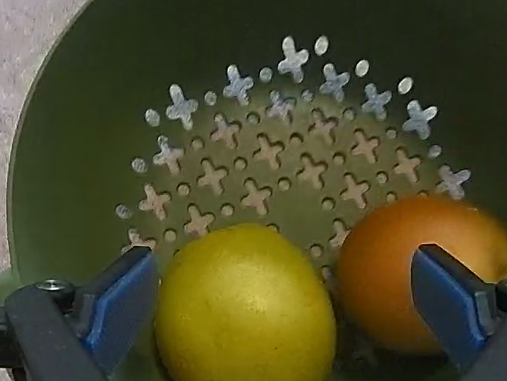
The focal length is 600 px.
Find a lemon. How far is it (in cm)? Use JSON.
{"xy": [242, 305], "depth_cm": 18.8}
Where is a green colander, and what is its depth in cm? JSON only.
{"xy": [296, 72], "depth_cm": 26.9}
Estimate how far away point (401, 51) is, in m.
0.252
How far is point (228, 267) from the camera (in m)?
0.195
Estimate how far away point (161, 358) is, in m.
0.196
